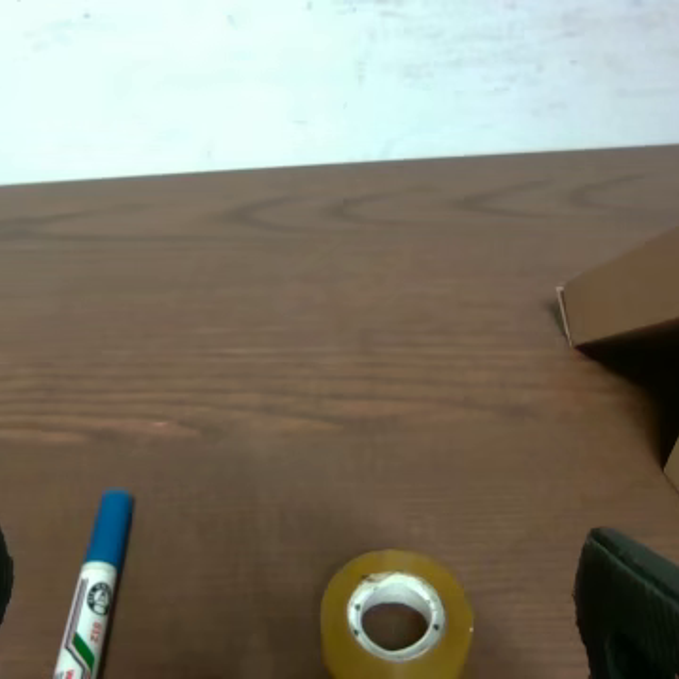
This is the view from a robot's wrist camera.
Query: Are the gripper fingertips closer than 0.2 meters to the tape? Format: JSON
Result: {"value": true}
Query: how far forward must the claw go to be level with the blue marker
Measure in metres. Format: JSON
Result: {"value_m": 0.120}
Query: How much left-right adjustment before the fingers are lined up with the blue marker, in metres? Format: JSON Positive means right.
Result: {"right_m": -0.076}
